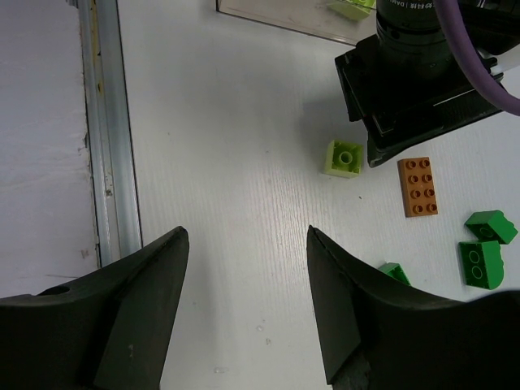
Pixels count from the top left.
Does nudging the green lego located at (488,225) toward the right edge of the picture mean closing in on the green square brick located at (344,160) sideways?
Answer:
No
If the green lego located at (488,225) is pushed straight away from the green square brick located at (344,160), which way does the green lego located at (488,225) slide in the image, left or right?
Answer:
Right
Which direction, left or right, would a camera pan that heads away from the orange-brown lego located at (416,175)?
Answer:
Left
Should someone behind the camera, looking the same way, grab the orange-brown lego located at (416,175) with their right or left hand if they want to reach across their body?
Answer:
Left
